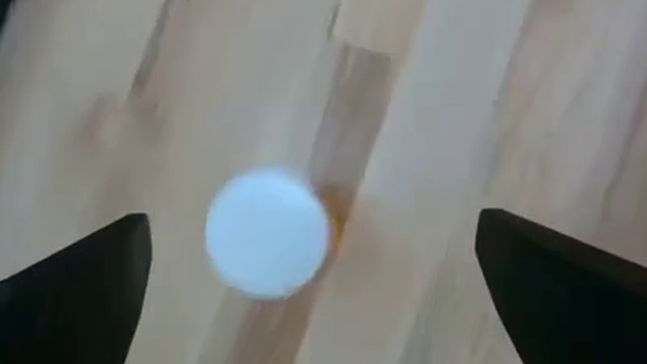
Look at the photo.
> Need depth of the spot at pixel column 476, row 86 from the camera.
A: 0.425m
B: 0.745m
C: 0.242m
C
> Estimate the true distance between the spot at pixel column 10, row 70 and the spot at pixel column 120, row 94.
A: 0.047m
B: 0.075m
C: 0.118m
D: 0.186m
B
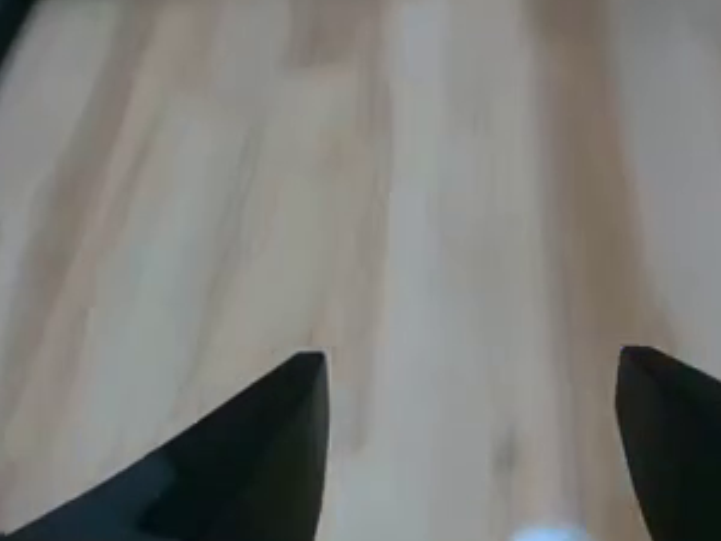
> Need depth of the spot at pixel column 532, row 198 from the camera.
A: 1.495m
B: 0.342m
C: 0.715m
D: 3.128m
B
> Estimate the true distance between the spot at pixel column 532, row 198 and the spot at pixel column 231, row 94.
A: 0.284m
B: 0.181m
B
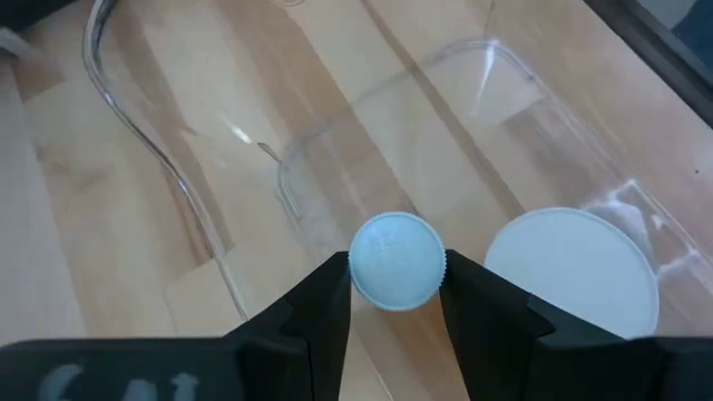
> Need depth of the spot at pixel column 355, row 148 from the camera.
A: 0.188m
B: 0.396m
C: 0.042m
D: 0.089m
A
> Estimate the true distance between the spot at pixel column 680, row 275 and the spot at pixel column 195, row 157.
A: 0.239m
B: 0.436m
A
